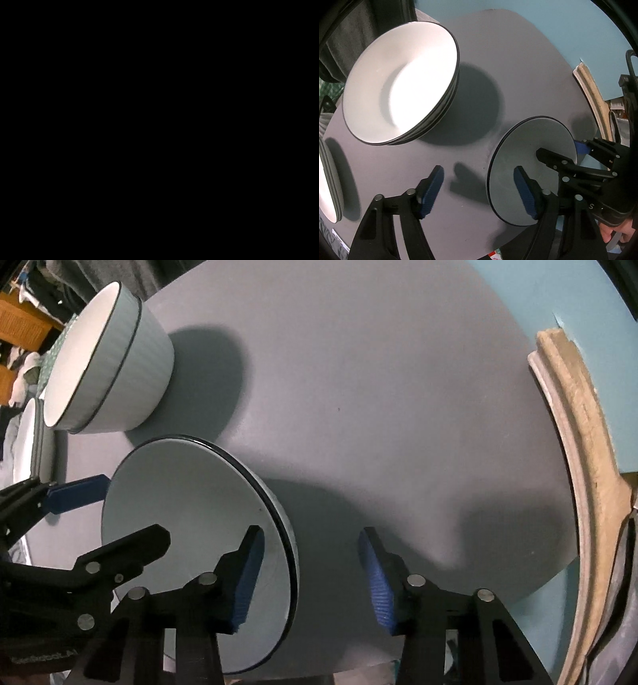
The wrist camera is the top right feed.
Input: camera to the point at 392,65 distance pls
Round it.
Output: 10 centimeters
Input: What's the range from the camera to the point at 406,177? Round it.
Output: 12 centimeters
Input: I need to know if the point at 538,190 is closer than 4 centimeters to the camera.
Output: no
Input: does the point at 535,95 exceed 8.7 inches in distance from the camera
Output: no
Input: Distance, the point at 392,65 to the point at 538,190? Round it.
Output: 19 centimeters
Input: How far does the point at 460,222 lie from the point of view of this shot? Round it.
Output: 13 centimeters
